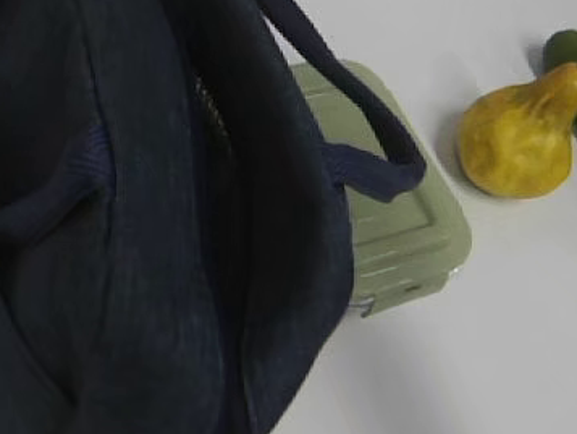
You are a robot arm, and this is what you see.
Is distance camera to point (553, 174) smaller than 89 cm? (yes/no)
yes
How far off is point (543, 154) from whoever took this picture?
Approximately 48.6 cm.
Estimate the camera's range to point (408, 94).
Its depth is about 54.4 cm.
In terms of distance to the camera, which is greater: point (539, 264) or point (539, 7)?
It would be point (539, 7).
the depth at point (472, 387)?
It's about 45.0 cm away.
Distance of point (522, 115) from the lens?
Looks like 48.4 cm.
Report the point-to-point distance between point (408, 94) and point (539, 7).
16.4 cm or so.
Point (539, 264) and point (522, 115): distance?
Straight line: 9.3 cm.
